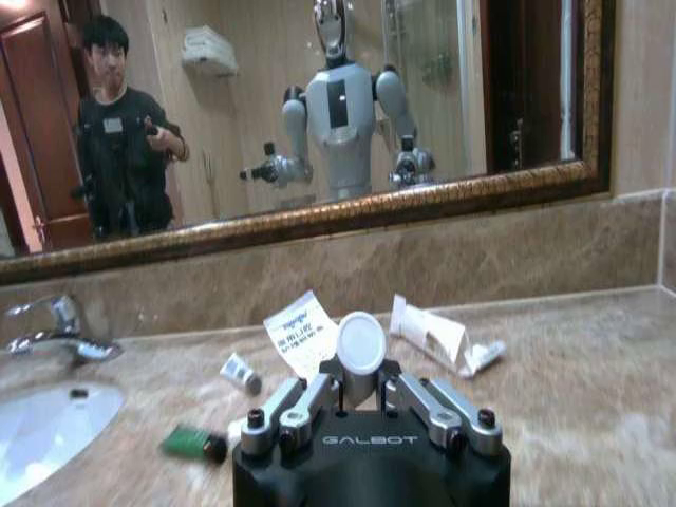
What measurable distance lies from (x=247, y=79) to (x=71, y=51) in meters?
1.158

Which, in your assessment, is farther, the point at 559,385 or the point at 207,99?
the point at 207,99

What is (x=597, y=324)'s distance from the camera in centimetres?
50.3

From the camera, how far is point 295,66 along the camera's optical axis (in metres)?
2.698

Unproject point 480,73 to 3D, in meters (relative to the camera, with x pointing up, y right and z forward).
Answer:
(0.689, 0.683, 1.686)

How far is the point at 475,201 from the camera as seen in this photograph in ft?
1.974

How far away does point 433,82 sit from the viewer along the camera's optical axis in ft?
8.507

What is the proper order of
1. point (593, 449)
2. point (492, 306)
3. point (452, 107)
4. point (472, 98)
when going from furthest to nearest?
1. point (452, 107)
2. point (472, 98)
3. point (492, 306)
4. point (593, 449)

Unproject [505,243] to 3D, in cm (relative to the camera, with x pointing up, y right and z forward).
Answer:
(2.2, 28.8, 60.2)

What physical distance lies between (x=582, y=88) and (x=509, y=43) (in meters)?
1.081

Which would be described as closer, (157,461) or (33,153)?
(157,461)

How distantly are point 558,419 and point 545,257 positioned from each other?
0.920ft

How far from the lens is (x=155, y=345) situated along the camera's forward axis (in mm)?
743

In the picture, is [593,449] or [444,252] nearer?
[593,449]

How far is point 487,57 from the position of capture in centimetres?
146.6

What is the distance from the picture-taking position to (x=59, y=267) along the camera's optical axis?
32.57 inches

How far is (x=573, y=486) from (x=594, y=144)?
0.416m

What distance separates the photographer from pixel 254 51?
2.756 metres

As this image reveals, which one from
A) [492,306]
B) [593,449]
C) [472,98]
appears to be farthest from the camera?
[472,98]

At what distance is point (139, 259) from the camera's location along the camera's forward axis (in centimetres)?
77.3

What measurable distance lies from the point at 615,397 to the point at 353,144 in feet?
3.627

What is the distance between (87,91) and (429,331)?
7.989 ft

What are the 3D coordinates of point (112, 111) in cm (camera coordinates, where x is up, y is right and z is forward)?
(51.9, -106.8, 159.0)
